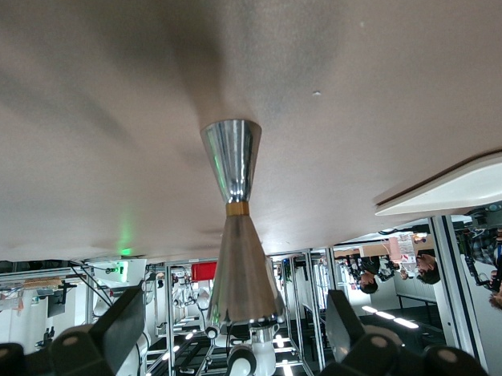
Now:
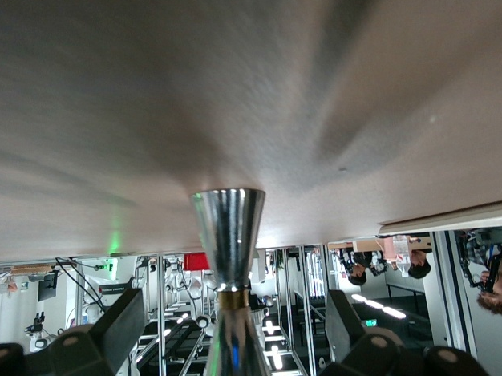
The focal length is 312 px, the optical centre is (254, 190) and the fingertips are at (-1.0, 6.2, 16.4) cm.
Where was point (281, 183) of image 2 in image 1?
[272, 116]
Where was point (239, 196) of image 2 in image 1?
[240, 125]
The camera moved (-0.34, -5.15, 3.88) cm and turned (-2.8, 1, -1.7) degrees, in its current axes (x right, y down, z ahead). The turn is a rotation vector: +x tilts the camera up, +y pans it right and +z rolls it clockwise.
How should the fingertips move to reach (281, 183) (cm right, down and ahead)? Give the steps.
Same point in image 1: (272, 116)
Lens distortion: small
With the camera's turn undone = (272, 116) rotated by (2.8, -1, 1.7) degrees = (269, 100)
Disparity in y = 100 - 183 = -83 px
Pixels from centre = 100 - 190 = -90 px
Depth = (focal length * move down - pixels from centre * move ahead) / disparity = (312 * (-5.15) - (-90) * 3.88) / (-83) = (-1606.8 - (-349.2)) / (-83) = -1257.6 / (-83) = 15.2 cm
Right of the camera = (x - centre x) * depth / focal length = (281 - 254) * 15.2 / 312 = 1.3 cm
Down from the camera = (y - centre y) * depth / focal length = (183 - 190) * 15.2 / 312 = -0.3 cm
From the fingertips = (right, down, depth) - fingertips = (1.3, -0.3, 15.2) - (-1.0, 6.2, 16.4) = (2.3, -6.5, -1.2) cm
Between the fingers? no
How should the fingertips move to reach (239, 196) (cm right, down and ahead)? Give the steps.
Same point in image 1: (240, 125)
Lens distortion: small
With the camera's turn undone = (240, 125) rotated by (2.8, -1, 1.7) degrees = (237, 108)
Disparity in y = 108 - 196 = -88 px
Pixels from centre = 108 - 190 = -82 px
Depth = (focal length * move down - pixels from centre * move ahead) / disparity = (312 * (-5.15) - (-82) * 3.88) / (-88) = (-1606.8 - (-318.16)) / (-88) = -1288.64 / (-88) = 14.6 cm
Right of the camera = (x - centre x) * depth / focal length = (239 - 254) * 14.6 / 312 = -0.7 cm
Down from the camera = (y - centre y) * depth / focal length = (196 - 190) * 14.6 / 312 = 0.3 cm
From the fingertips = (right, down, depth) - fingertips = (-0.7, 0.3, 14.6) - (-1.0, 6.2, 16.4) = (0.3, -5.9, -1.8) cm
Between the fingers? no
